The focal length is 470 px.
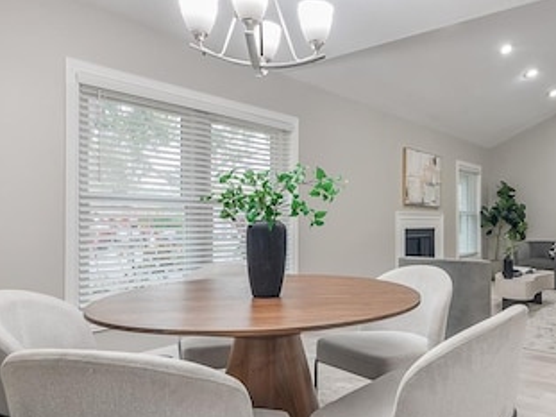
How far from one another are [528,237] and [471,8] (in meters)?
5.69

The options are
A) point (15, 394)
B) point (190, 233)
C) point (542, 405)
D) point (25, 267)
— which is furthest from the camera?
point (190, 233)

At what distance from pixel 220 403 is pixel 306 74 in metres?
3.84

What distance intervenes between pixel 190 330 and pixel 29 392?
0.36 metres

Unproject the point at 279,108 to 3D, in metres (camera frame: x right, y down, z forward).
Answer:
(0.06, -0.89, 4.28)

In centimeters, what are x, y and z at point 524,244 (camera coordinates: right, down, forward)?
(395, 57, 679)

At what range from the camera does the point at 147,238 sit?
3450 mm

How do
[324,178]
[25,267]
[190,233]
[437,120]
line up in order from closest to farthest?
[324,178] < [25,267] < [190,233] < [437,120]

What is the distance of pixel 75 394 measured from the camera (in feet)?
3.14

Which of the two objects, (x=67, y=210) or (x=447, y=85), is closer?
(x=67, y=210)

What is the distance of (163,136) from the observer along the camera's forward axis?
3.54m

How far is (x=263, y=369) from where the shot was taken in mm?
1699

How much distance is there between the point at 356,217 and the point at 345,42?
200cm

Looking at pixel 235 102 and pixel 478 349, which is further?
pixel 235 102

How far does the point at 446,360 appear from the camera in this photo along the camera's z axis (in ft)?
3.40

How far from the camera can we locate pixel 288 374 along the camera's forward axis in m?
1.70

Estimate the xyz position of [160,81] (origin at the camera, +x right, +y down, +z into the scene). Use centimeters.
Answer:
(-75, -87, 349)

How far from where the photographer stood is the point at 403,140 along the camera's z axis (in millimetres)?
5759

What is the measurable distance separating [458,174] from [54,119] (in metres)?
5.63

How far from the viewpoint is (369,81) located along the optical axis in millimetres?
4797

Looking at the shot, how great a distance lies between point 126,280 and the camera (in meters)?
3.34

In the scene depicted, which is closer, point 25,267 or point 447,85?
point 25,267

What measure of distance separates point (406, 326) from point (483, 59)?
389cm
